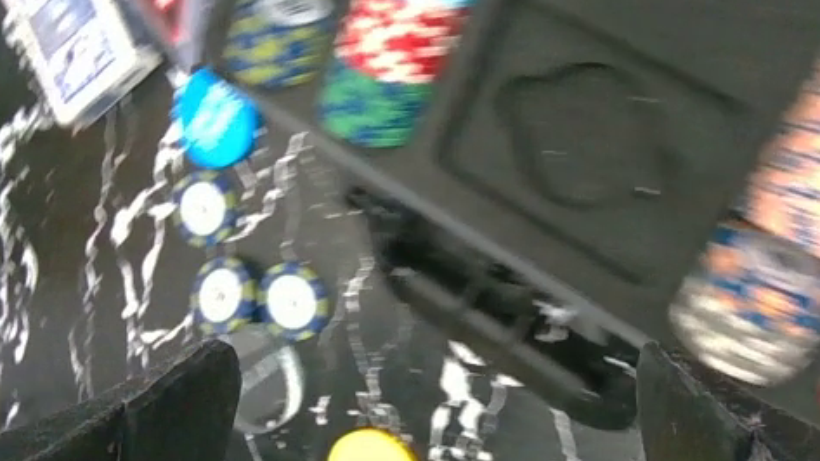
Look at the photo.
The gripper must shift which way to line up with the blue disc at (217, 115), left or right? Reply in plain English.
Pretty sure it's left.
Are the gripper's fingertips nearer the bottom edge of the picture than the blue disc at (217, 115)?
Yes.
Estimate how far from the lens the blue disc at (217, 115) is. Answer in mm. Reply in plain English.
376 millimeters from the camera.
